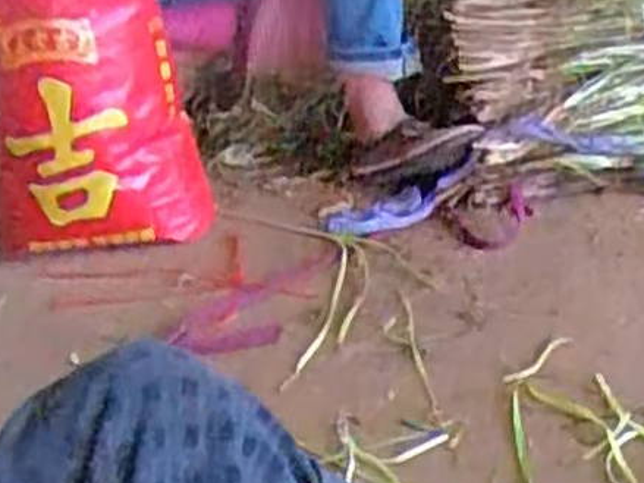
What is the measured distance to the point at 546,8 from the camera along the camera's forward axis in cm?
158.6

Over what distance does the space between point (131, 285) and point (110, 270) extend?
1.54 inches

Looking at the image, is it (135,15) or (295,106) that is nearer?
(135,15)

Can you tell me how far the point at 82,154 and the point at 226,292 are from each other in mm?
264

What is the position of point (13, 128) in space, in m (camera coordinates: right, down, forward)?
(-0.401, -0.148, 1.471)

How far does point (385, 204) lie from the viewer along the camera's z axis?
1581mm

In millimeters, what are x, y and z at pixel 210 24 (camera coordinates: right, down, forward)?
(-179, -349, 1777)

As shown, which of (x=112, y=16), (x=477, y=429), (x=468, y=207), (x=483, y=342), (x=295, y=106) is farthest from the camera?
(x=295, y=106)

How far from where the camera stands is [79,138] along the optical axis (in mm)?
1448

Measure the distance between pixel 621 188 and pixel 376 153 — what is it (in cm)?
37.3

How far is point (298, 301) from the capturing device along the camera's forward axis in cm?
132.2

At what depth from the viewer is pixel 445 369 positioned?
3.850 ft

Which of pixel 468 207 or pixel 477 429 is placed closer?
pixel 477 429

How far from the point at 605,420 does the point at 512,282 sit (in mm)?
307

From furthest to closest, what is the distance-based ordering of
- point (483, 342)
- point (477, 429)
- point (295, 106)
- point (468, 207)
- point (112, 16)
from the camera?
point (295, 106)
point (468, 207)
point (112, 16)
point (483, 342)
point (477, 429)

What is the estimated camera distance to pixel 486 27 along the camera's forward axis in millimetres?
1599

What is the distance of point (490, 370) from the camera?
1157 millimetres

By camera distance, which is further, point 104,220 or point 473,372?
point 104,220

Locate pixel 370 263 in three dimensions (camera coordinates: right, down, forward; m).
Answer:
(0.062, 0.028, 1.402)

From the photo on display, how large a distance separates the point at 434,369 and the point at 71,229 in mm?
578

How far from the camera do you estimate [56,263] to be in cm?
149.3

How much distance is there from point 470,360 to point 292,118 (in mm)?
704

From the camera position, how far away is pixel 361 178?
5.463 ft
